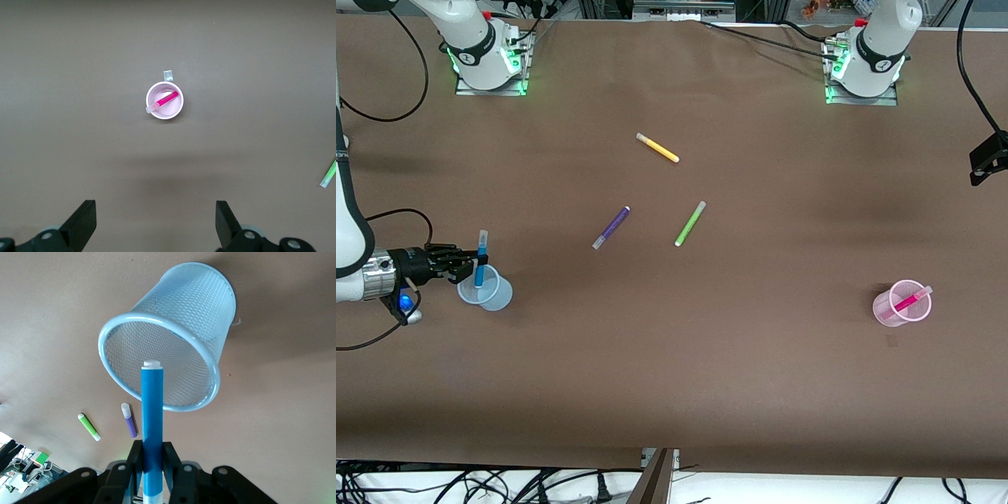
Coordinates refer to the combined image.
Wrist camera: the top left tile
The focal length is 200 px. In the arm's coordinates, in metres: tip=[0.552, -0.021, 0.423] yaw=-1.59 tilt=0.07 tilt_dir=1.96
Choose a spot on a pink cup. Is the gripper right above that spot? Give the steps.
Pink cup: pixel (165, 101)
Where the gripper would land: (175, 132)
Offset right in the image: about -0.021 m
Offset up in the image: about 0.089 m
Image right, in the arm's axes = (cos(yaw), sin(yaw)) = (cos(-1.59), sin(-1.59)) = (-0.019, -1.000)
Image up, in the arm's axes = (-sin(yaw), cos(yaw)) = (1.000, -0.019)
Move = offset right * image right + offset up * image up = -0.021 * (-0.019, -1.000) + 0.089 * (1.000, -0.019) = (0.089, 0.019) m
New position = tip + move = (0.552, -0.021) + (0.089, 0.019) = (0.641, -0.002) m
Distance to move = sqrt(0.089^2 + 0.019^2) = 0.091 m
Lined up (within 0.02 m)? 0.091 >= 0.02, so no
